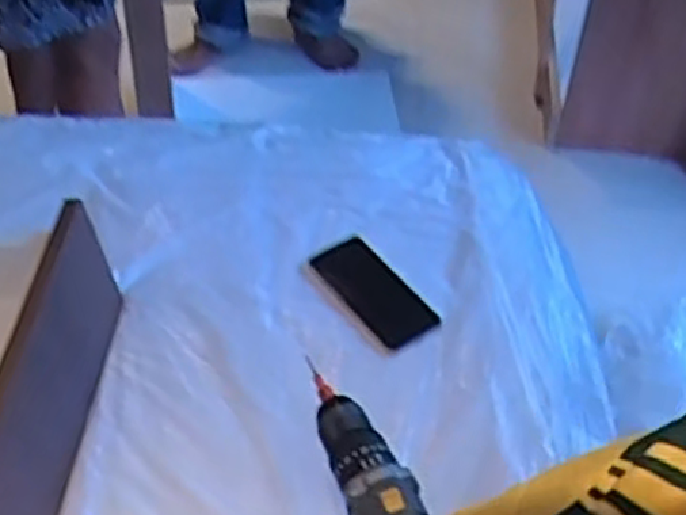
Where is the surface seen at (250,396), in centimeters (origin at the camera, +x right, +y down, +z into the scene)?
(-9.7, 14.5, 99.5)

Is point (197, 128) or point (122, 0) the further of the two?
point (122, 0)

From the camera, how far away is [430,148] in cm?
124.4

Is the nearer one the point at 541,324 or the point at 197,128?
the point at 541,324

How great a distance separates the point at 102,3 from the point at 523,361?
850 millimetres

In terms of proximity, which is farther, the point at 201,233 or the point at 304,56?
the point at 304,56

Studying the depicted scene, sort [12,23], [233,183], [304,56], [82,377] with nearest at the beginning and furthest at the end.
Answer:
[82,377]
[233,183]
[12,23]
[304,56]

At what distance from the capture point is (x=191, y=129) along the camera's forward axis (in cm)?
127.0

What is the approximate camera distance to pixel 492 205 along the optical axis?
1187 millimetres

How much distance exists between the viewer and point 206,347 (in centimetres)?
102.5

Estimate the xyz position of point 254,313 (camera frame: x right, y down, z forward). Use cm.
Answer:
(-9.9, 6.2, 105.8)

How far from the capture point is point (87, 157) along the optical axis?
121.7cm

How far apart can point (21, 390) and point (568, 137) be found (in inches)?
57.50

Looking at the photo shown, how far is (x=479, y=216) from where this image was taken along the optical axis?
1172mm

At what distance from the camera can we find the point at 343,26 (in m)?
2.318

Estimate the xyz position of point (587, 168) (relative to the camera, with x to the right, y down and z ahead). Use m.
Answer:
(0.515, -0.187, 2.024)

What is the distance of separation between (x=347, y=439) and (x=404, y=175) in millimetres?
531

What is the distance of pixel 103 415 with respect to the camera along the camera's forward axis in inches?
38.56

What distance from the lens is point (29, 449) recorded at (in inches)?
34.34

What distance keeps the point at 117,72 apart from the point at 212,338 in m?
0.642

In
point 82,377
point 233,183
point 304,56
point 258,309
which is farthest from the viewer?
point 304,56

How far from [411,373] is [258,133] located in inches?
16.00

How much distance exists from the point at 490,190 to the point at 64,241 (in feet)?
1.741
